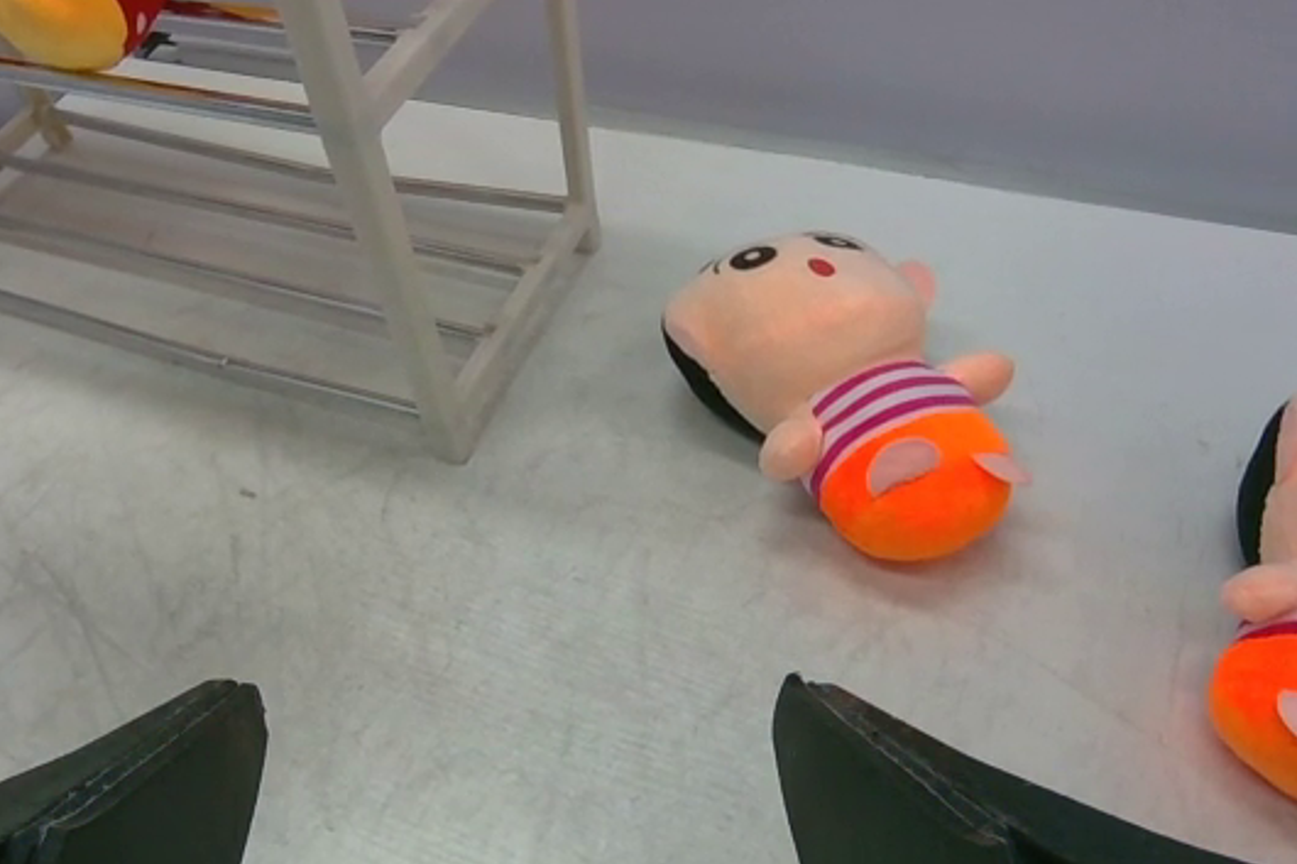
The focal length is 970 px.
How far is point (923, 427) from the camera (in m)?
0.383
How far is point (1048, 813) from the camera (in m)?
0.088
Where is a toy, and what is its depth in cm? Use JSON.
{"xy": [799, 336], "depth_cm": 41.0}
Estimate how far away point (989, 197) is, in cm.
55.8
